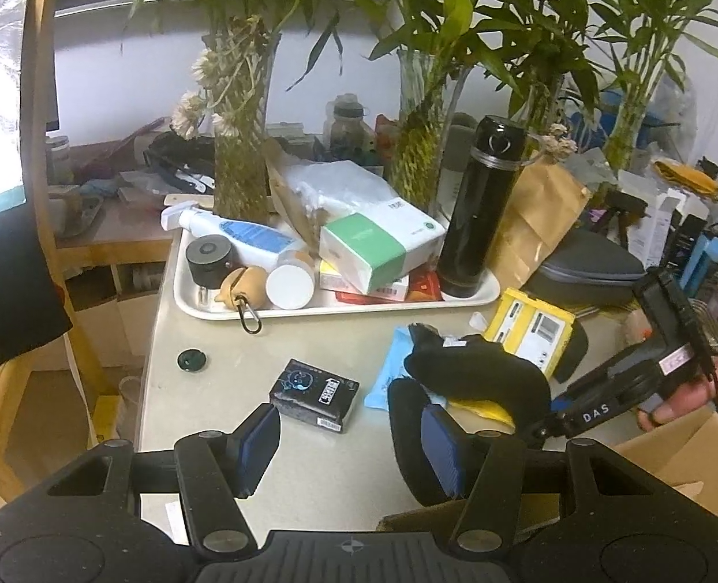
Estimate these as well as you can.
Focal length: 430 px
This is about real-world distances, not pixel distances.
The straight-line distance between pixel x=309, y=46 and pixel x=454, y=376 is 924 millimeters.
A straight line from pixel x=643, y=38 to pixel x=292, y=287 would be 803 millimeters long.
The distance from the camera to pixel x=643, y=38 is 585 millimeters.
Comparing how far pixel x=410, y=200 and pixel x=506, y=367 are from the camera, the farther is pixel x=410, y=200.
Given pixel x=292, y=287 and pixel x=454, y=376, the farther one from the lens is pixel x=292, y=287.
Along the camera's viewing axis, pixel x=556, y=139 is 514 millimeters out.
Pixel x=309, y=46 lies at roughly 934 millimeters from the camera.
